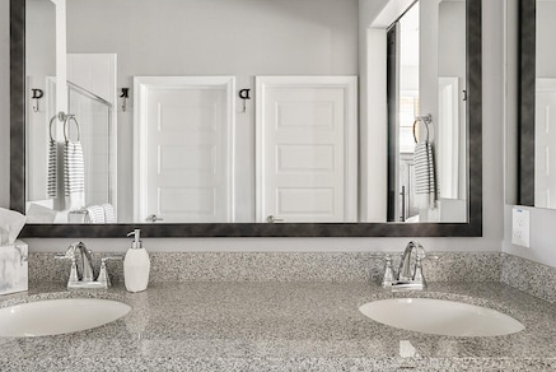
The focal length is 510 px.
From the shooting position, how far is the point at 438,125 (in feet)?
5.94

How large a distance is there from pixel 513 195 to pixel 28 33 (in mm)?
1767

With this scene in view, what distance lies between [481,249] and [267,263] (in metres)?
0.75

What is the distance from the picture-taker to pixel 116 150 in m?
1.74

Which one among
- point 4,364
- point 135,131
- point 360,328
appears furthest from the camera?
point 135,131

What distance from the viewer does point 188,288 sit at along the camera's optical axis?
1639 mm

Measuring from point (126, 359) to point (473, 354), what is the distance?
0.72m

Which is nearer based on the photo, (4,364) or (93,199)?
(4,364)

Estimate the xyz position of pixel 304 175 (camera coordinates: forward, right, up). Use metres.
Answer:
(1.76, 0.09, 0.04)

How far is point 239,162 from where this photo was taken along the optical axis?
5.77ft

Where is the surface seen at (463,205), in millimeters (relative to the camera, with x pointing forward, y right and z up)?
(1820, 646, -69)

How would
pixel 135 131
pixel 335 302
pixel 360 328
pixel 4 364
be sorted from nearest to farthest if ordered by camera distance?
pixel 4 364, pixel 360 328, pixel 335 302, pixel 135 131

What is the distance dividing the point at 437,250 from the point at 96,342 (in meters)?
1.19

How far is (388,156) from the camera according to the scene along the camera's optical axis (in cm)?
179

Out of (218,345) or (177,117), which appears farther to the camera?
(177,117)

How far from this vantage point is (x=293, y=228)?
5.81ft

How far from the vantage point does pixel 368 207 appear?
1.78 metres

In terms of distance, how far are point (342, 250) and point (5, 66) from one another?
1.34m

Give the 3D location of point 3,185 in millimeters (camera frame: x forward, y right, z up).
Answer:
(1728, -964, 2)

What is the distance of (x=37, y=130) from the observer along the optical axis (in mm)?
1731

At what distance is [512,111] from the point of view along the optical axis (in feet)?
5.92

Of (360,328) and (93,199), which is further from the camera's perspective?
(93,199)

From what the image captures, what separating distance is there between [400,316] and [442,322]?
13cm
